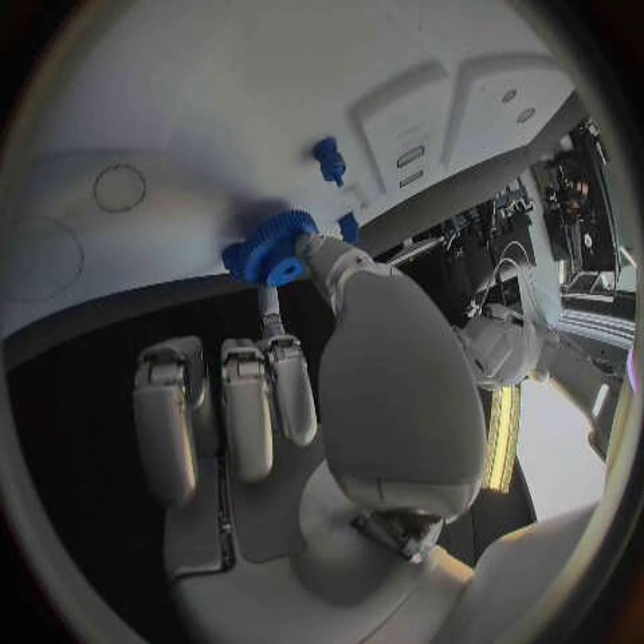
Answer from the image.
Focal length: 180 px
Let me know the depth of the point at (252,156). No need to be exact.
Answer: 7 centimetres, roughly.
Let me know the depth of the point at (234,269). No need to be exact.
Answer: 14 centimetres, roughly.
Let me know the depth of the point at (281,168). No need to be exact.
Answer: 9 centimetres, roughly.
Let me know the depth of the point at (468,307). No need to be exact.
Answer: 167 centimetres, roughly.
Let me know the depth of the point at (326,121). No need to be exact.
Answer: 7 centimetres, roughly.
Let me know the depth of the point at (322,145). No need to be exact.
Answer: 8 centimetres, roughly.
